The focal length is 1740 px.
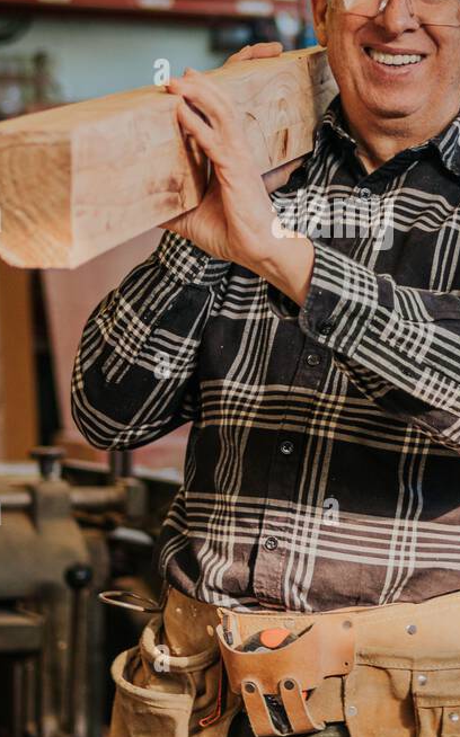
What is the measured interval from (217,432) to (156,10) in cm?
641

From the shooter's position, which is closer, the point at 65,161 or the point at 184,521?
the point at 65,161

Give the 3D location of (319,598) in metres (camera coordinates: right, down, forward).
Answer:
(0.09, 0.24, 1.80)

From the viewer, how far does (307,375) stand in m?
1.82

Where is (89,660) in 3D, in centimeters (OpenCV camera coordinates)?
(-32, 67, 406)

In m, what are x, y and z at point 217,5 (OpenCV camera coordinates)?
(-0.06, -1.69, 8.06)

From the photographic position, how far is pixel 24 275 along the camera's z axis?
7.62 meters

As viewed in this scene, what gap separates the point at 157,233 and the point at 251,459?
5.08 meters

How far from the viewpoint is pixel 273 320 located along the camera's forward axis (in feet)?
6.10

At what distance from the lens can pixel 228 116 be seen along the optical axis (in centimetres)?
160

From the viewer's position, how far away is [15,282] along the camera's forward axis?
24.8 feet

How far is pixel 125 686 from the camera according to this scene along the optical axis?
6.42 ft

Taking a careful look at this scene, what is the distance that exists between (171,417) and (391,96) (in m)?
0.44

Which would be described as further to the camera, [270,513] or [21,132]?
[270,513]

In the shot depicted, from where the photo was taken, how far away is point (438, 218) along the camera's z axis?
185 cm

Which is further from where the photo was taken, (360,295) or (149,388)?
(149,388)

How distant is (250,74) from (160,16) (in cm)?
666

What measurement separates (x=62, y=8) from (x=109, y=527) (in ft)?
13.9

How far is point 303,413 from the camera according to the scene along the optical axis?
5.98ft

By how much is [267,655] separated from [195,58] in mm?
7082

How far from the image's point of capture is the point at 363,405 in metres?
1.79
